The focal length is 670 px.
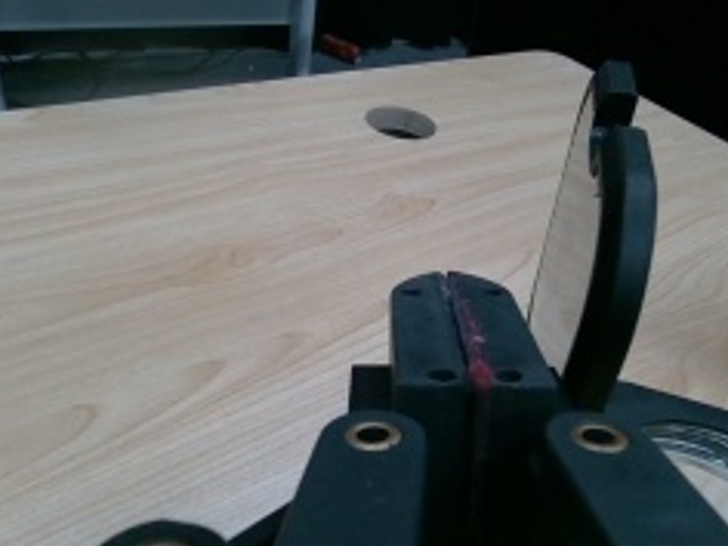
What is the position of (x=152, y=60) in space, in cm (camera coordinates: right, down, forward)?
(-51.2, -51.7, 164.2)

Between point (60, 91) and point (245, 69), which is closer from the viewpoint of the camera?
point (60, 91)

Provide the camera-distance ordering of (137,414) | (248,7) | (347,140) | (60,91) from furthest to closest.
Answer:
(248,7)
(60,91)
(347,140)
(137,414)

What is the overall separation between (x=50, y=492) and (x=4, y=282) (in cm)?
10.9

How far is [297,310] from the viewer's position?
29.4cm

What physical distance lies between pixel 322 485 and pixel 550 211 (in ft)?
1.176

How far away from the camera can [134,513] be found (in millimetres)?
209

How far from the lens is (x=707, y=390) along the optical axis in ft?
0.967

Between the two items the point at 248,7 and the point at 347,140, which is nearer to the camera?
the point at 347,140

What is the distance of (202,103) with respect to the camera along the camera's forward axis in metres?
0.435

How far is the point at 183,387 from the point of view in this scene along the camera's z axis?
251 millimetres

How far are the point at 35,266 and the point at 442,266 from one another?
0.187m

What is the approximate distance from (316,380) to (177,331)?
0.061 meters

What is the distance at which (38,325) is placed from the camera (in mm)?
264

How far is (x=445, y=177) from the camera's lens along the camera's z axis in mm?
409

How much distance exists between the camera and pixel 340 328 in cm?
28.9

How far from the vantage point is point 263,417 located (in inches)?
9.67

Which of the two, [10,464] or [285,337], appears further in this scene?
[285,337]

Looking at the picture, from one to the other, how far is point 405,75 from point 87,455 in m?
0.393

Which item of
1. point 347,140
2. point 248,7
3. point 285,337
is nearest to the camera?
point 285,337

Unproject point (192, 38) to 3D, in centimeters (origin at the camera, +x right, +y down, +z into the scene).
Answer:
(-42.1, -57.8, 166.9)

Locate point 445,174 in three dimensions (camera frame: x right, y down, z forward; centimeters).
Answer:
(5.0, -6.0, 41.1)

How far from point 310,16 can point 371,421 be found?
1710 millimetres
